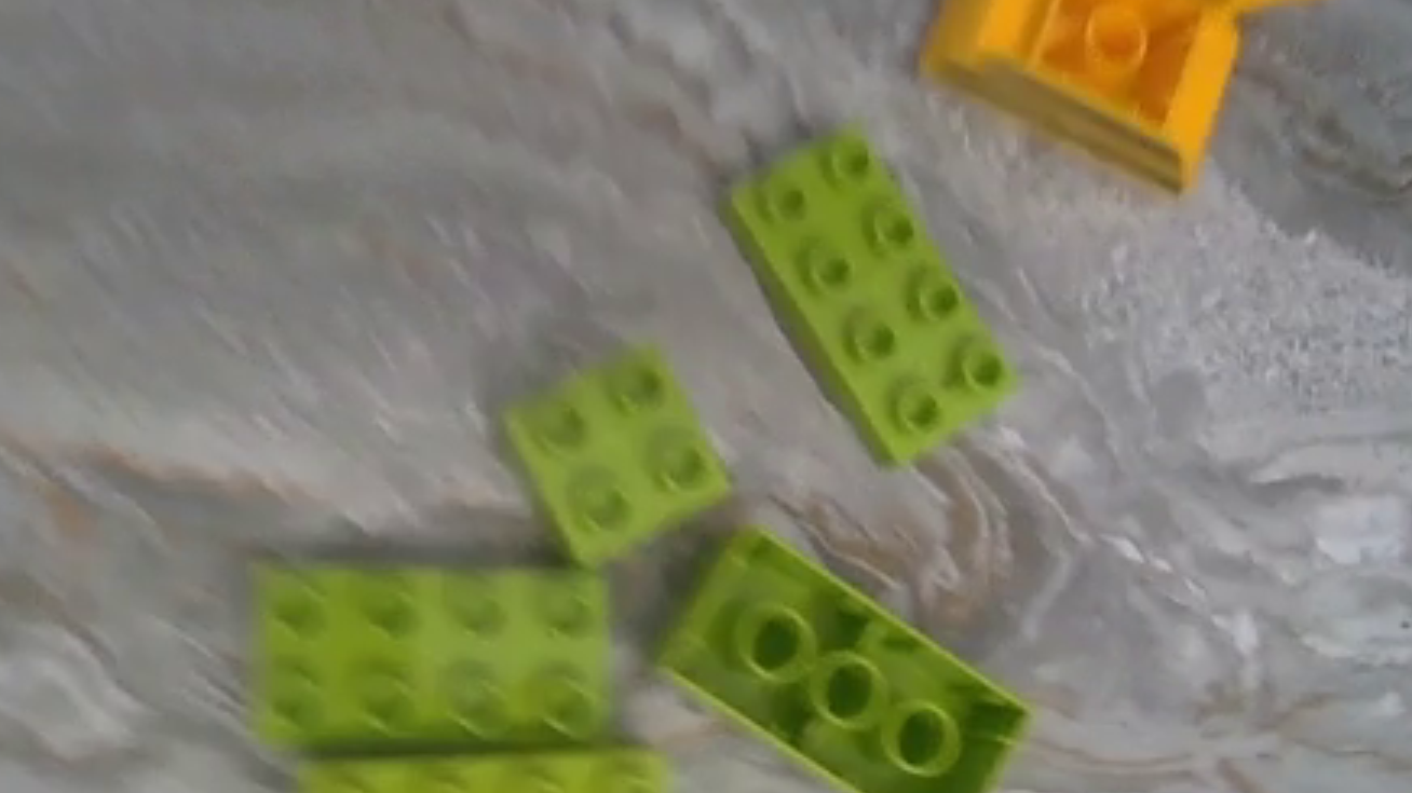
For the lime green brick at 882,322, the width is 3.4 centimetres.
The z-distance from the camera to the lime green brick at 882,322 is 24.8 centimetres.
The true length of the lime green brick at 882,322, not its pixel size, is 6.3 centimetres.
